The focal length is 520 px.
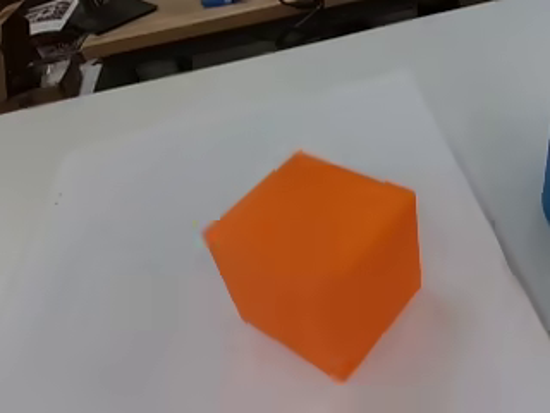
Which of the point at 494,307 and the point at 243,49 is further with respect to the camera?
the point at 243,49

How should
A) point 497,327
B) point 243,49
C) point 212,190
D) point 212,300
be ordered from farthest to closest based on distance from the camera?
point 243,49 > point 212,190 > point 212,300 > point 497,327

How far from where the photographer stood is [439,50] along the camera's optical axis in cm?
52.9

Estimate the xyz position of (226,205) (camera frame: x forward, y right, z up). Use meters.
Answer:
(0.423, -0.042, 0.001)

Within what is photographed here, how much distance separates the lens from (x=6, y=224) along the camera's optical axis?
0.47m

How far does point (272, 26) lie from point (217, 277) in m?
0.88

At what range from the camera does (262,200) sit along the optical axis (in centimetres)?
17.9

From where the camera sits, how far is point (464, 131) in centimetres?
42.5

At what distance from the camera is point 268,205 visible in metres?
0.18

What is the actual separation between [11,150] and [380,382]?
47.6 cm

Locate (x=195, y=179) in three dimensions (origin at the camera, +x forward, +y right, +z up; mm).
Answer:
(459, -73, 24)

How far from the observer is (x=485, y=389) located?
26.9cm

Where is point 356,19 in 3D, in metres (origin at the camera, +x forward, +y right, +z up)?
(1.125, 0.170, 0.401)

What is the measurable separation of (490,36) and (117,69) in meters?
0.90

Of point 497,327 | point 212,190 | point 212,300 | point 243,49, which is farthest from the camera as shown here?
point 243,49

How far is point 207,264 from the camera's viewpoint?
1.244 feet

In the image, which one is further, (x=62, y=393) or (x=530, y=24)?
(x=530, y=24)

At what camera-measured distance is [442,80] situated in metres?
0.49

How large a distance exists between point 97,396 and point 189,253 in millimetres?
116

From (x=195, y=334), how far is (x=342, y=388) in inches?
4.04

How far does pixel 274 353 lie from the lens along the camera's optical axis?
1.026 ft

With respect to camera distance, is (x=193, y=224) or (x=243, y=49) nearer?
(x=193, y=224)

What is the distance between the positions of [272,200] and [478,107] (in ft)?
1.07
